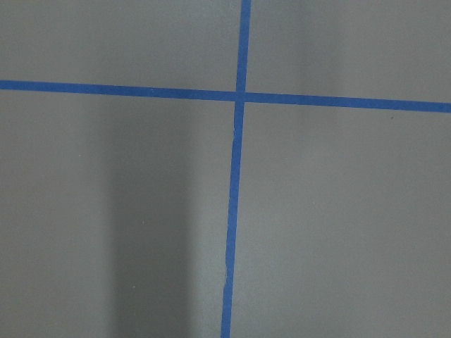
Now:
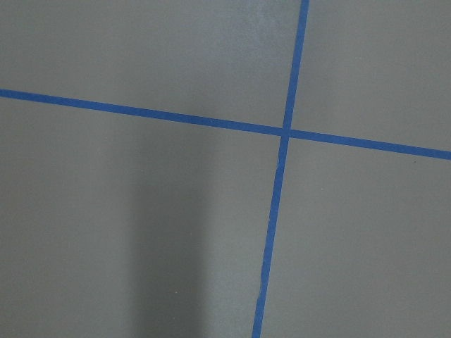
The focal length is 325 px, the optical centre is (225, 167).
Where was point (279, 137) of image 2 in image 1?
[233, 103]
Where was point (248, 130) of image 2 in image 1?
[196, 98]
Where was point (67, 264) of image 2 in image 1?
[11, 266]
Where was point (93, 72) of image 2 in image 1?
[10, 46]
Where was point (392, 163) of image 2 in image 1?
[366, 121]
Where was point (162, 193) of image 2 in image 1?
[106, 179]
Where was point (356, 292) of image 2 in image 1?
[333, 270]
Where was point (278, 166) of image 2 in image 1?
[234, 137]
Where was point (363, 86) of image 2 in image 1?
[326, 33]
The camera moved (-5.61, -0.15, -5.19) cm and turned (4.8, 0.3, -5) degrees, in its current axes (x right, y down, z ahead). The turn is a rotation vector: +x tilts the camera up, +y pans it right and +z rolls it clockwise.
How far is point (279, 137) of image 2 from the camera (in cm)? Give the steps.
Match in image 1: (233, 103)
Lens distortion: small
Without the rotation = (233, 103) rotated by (-4.8, -0.3, 5) degrees = (236, 132)
Shift in x = 236 - 279 = -43 px
Pixels from centre = 236 - 225 = 11 px
Depth = (focal length * move right - pixels from centre * move ahead) / shift = (325 * (-5.61) - 11 * (-5.19)) / (-43) = (-1823.25 - (-57.09)) / (-43) = -1766.16 / (-43) = 41.1 cm
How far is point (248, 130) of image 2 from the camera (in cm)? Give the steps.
Match in image 1: (196, 98)
Lens distortion: small
Without the rotation = (196, 98) rotated by (-4.8, -0.3, 5) degrees = (200, 124)
Shift in x = 200 - 248 = -48 px
Pixels from centre = 200 - 225 = -25 px
Depth = (focal length * move right - pixels from centre * move ahead) / shift = (325 * (-5.61) - (-25) * (-5.19)) / (-48) = (-1823.25 - 129.75) / (-48) = -1953 / (-48) = 40.7 cm
